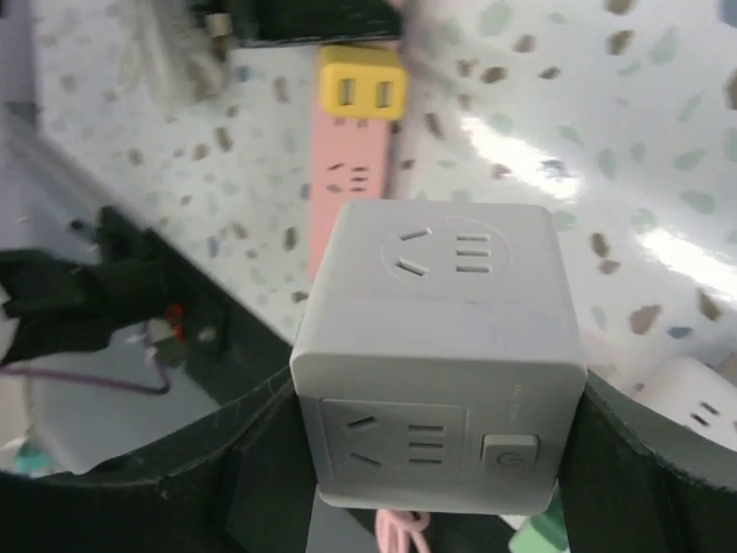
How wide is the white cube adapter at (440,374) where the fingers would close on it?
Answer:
To fit around the white cube adapter at (440,374), the fingers should spread 5.6 centimetres.
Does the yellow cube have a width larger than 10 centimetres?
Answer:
nope
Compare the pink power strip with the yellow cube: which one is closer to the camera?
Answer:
The nearer to the camera, of the pink power strip and the yellow cube, is the yellow cube.
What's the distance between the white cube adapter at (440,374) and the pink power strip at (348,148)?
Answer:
Measured in 3D, the distance from the white cube adapter at (440,374) to the pink power strip at (348,148) is 23.9 centimetres.
